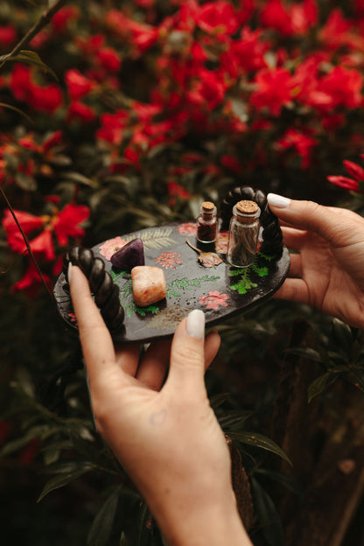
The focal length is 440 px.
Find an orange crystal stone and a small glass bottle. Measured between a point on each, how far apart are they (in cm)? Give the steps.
Orange crystal stone: pixel (148, 284), depth ≈ 28.6 cm
Small glass bottle: pixel (243, 234), depth ≈ 30.7 cm
Offset in the image plane ≈ 7.4 cm
Depth offset = 30.7 - 28.6 = 2.1 cm
Distance = √(offset in the image plane² + depth offset²) = √(7.4² + 2.1²) = 7.7 cm
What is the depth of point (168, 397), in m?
0.24
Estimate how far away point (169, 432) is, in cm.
23.4
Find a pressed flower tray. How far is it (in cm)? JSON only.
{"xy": [182, 282], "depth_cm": 31.1}
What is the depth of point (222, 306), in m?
0.29
